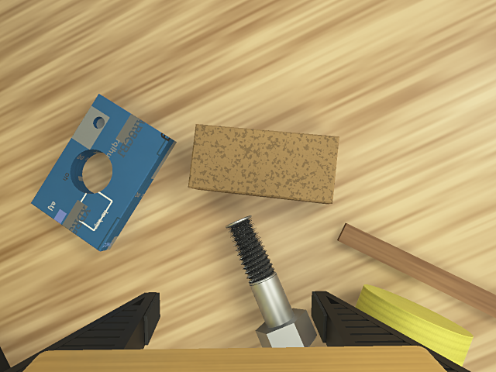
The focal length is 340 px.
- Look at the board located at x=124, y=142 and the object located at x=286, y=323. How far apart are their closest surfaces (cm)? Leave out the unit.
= 5.3
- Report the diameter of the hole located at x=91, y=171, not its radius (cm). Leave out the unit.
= 2.6
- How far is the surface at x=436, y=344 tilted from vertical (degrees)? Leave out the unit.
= 85
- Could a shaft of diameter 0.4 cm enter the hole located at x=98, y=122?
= Yes.
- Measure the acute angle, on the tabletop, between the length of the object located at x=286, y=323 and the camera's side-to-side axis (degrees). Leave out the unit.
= 66
